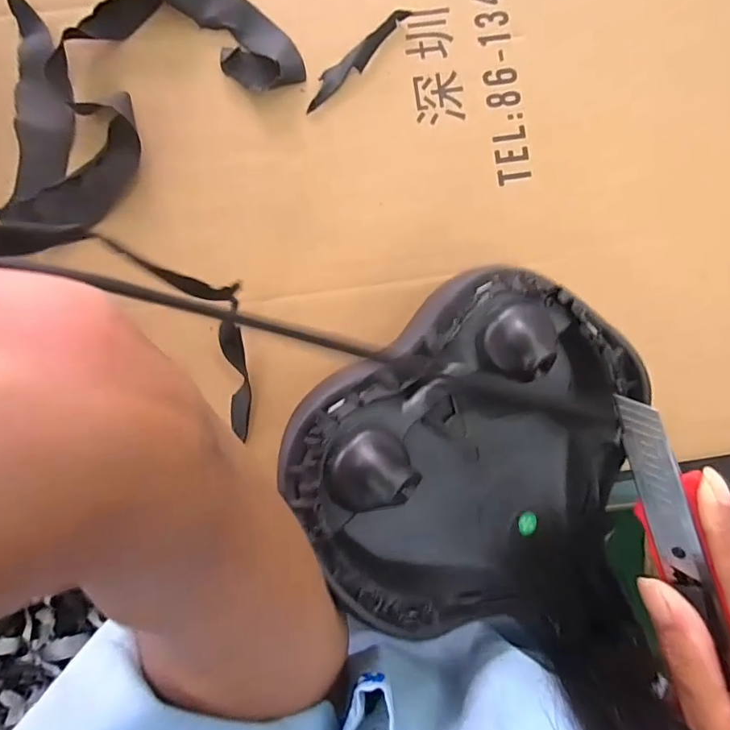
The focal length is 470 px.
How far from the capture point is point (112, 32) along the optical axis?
245mm

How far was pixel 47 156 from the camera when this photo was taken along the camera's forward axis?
0.819ft

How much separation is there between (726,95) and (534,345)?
496 mm

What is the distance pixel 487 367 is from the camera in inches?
8.57

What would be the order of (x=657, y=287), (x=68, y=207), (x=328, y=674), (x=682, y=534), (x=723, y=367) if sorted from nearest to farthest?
(x=328, y=674)
(x=682, y=534)
(x=68, y=207)
(x=723, y=367)
(x=657, y=287)

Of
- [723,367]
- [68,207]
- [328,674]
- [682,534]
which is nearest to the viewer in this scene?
[328,674]

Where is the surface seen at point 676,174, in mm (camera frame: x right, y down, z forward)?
(370, -229, 555)

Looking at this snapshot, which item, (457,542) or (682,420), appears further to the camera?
(682,420)

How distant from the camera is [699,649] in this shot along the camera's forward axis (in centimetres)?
20.4

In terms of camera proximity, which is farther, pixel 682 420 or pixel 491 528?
pixel 682 420

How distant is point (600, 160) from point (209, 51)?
1.811 feet

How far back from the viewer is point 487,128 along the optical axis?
0.862 ft

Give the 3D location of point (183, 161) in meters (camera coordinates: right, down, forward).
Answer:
(-0.097, -0.110, 0.247)

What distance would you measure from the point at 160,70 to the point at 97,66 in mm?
34

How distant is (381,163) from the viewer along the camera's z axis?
26.2 cm

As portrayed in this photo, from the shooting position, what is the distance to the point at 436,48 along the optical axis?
10.24 inches

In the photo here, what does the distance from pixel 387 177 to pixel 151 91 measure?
0.138 meters

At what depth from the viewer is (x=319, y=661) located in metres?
0.187

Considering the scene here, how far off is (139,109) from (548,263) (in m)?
0.606

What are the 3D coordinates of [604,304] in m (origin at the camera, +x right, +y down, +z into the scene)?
(0.330, -0.086, 0.653)

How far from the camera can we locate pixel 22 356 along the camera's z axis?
71 mm

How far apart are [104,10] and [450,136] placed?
199 mm
